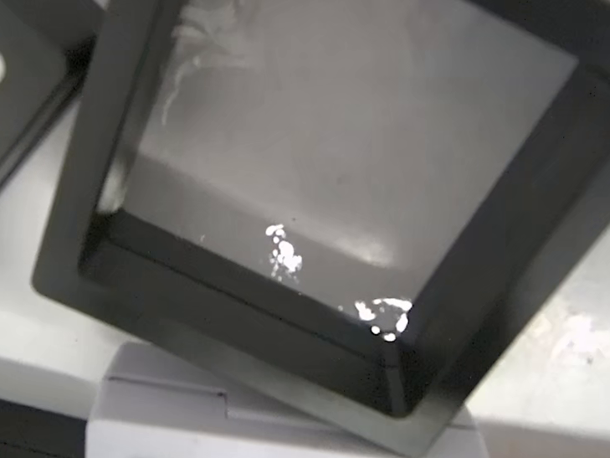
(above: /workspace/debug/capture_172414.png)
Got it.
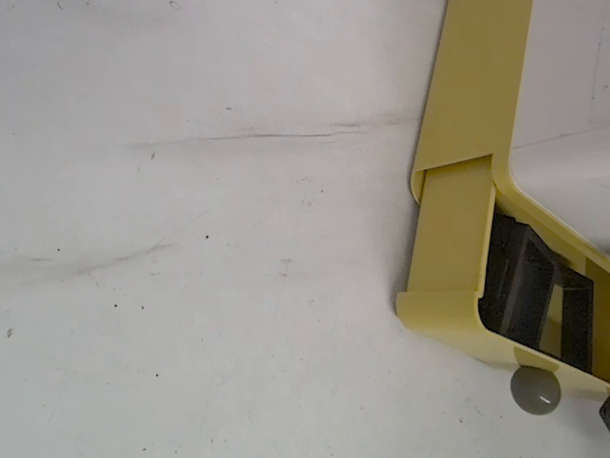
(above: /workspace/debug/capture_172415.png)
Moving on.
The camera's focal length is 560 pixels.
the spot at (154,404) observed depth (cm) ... 26.5
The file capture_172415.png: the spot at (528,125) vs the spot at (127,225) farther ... spot at (528,125)
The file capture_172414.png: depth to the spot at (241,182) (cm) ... 9.3
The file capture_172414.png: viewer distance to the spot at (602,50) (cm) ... 6.8
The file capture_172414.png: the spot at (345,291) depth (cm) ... 10.3
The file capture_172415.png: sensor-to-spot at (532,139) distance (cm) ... 33.0
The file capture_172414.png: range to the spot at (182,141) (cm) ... 8.9
